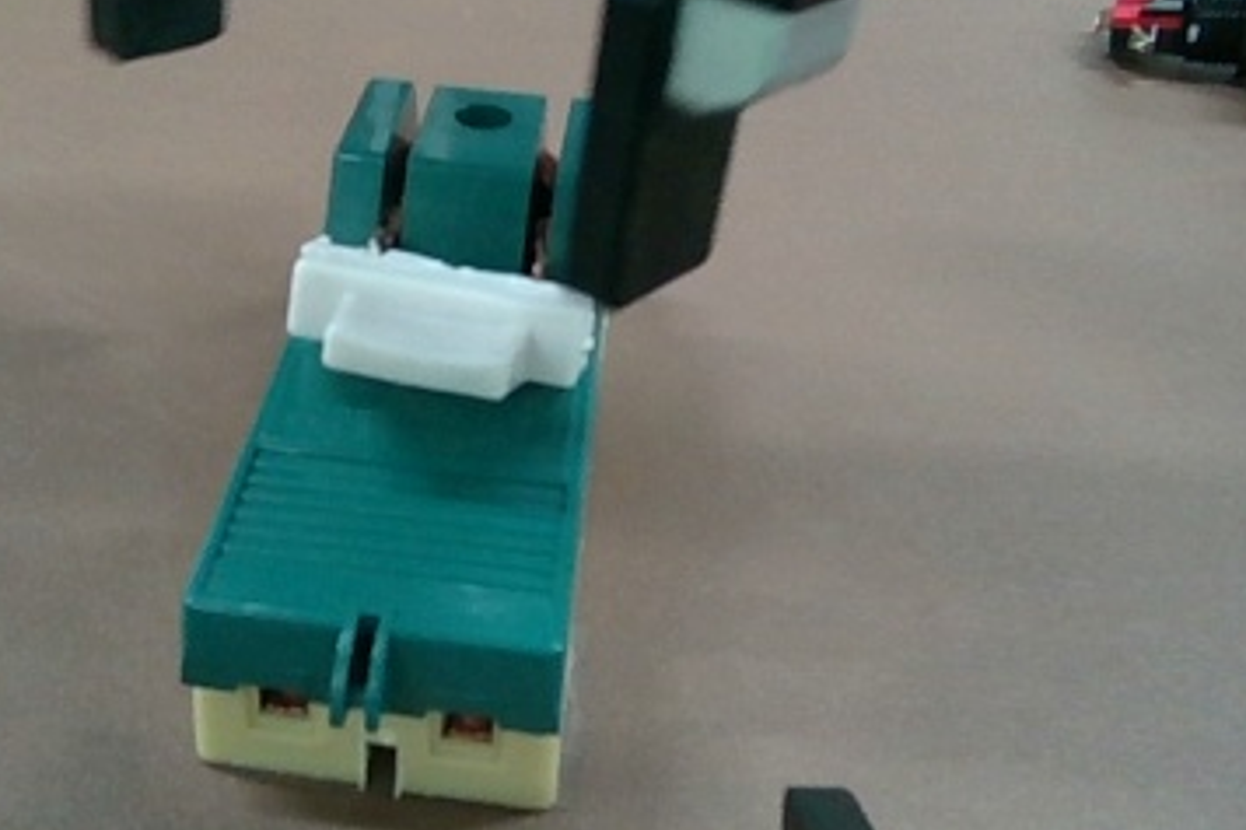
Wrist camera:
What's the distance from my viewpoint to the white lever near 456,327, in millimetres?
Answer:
Estimated at 164 millimetres.
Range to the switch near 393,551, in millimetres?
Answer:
Somewhere near 157 millimetres.
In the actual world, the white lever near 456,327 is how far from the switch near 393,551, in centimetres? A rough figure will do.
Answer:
I get 3 centimetres.
